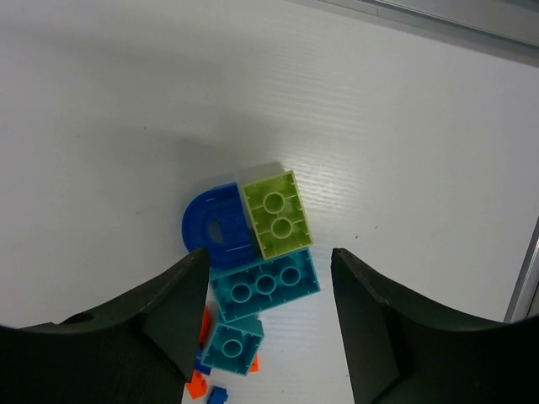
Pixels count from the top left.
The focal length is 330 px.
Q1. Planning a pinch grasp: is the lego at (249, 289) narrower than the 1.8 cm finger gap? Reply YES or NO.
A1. NO

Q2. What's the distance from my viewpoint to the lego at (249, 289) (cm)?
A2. Roughly 20.3 cm.

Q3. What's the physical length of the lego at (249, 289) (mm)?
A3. Somewhere around 63 mm.

